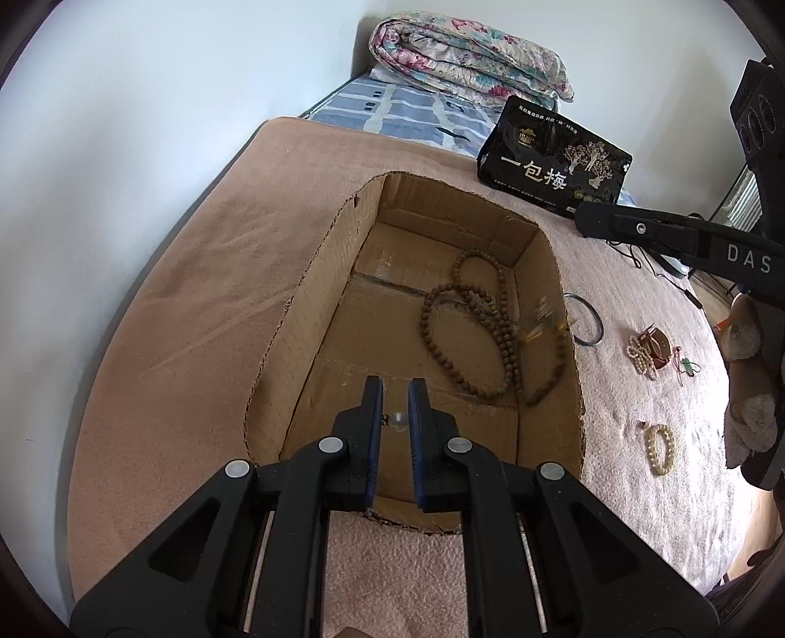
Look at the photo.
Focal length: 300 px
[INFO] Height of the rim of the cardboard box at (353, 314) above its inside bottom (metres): 0.055 m
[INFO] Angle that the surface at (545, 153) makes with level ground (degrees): 73 deg
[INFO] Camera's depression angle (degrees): 54 deg
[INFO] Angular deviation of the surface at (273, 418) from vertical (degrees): 10 deg
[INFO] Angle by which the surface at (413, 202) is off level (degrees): 85 deg
